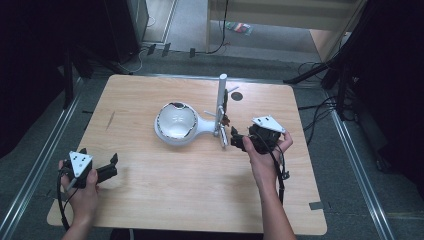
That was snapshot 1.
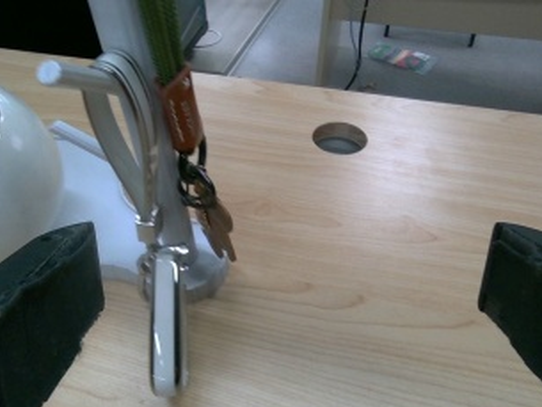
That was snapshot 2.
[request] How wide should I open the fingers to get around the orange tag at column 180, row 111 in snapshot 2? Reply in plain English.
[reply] About 1.4 cm across.
